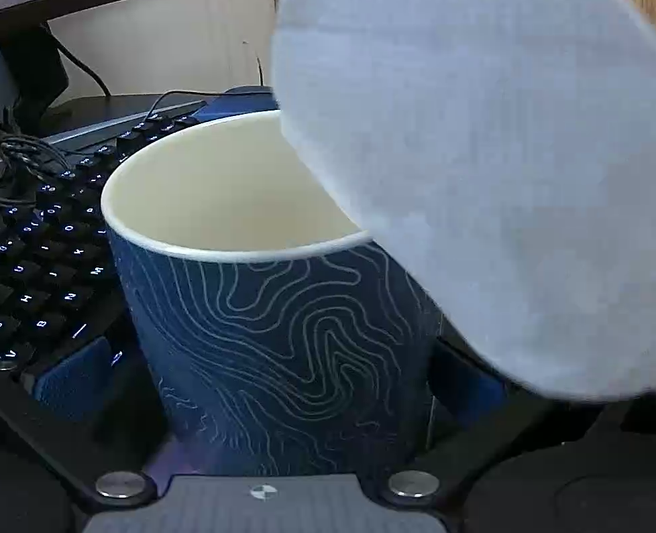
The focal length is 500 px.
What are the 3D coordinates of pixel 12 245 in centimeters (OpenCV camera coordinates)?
(-14.8, -0.7, 20.2)

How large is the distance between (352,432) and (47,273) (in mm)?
153

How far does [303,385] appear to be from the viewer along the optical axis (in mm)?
98

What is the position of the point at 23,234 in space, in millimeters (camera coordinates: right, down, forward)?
(-148, -13, 212)

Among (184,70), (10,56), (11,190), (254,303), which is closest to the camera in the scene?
(254,303)

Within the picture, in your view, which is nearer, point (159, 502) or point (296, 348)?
point (159, 502)

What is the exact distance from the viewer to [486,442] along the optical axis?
0.075 m

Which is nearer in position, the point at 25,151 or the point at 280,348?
the point at 280,348

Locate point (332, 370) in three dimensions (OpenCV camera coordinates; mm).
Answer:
(1, 21, 97)

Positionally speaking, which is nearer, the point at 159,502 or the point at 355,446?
the point at 159,502

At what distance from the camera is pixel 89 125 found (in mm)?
453

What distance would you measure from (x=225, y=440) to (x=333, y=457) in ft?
0.084

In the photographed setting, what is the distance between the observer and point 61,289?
184 mm

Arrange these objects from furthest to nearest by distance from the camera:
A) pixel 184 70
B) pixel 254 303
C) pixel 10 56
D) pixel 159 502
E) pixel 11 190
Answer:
pixel 184 70, pixel 10 56, pixel 11 190, pixel 254 303, pixel 159 502

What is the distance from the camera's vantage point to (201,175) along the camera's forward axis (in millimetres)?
126

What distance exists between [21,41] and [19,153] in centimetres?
19.5

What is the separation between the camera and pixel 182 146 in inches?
4.72

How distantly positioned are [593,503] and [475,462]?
0.066 feet

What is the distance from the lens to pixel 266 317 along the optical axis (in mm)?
88

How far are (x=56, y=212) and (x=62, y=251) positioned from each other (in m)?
0.040

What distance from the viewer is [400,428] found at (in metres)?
0.120

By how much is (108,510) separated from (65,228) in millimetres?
202

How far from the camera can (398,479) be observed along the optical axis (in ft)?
0.218
